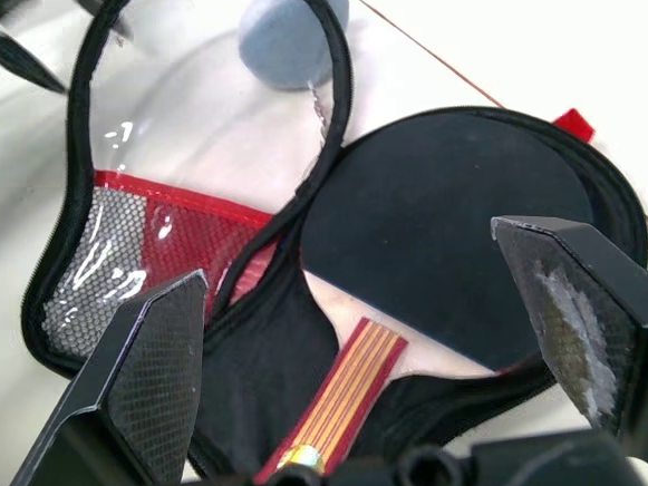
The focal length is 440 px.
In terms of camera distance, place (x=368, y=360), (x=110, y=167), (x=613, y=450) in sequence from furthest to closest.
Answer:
1. (x=110, y=167)
2. (x=368, y=360)
3. (x=613, y=450)

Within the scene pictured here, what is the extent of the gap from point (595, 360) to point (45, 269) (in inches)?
11.00

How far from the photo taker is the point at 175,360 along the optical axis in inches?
3.22

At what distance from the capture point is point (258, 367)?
0.207 m

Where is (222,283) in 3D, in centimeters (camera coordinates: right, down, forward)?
(-5.5, 2.2, 23.5)

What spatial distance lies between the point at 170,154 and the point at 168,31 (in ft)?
0.425

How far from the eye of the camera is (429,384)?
19.9 centimetres

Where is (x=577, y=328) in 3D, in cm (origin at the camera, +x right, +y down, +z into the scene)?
(4.2, 1.4, 7.5)

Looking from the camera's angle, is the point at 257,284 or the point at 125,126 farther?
the point at 125,126

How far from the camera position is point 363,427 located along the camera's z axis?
194mm

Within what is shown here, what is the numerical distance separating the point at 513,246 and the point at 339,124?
0.562 ft

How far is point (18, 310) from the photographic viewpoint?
0.244 metres

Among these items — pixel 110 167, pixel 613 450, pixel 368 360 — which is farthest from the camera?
pixel 110 167

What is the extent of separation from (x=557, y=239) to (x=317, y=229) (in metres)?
0.166

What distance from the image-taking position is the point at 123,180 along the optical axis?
272 mm

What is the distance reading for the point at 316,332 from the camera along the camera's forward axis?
0.703 feet

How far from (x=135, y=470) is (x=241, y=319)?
155mm

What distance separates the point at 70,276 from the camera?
25.2cm

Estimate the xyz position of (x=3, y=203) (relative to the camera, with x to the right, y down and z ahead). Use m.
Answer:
(-0.215, -0.027, 0.284)

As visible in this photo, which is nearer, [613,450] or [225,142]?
[613,450]

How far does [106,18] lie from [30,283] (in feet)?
0.538

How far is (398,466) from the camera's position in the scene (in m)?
0.053

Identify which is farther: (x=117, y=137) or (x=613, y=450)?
(x=117, y=137)
